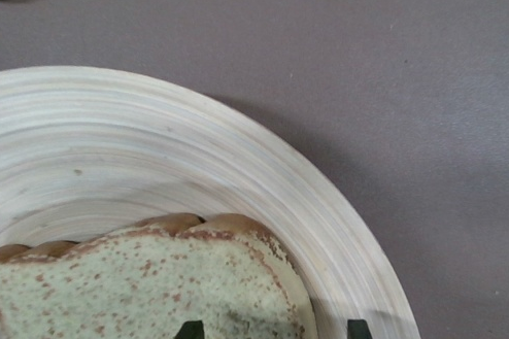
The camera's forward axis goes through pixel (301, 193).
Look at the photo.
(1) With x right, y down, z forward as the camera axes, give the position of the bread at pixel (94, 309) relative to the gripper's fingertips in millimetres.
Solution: [-81, -8, 11]
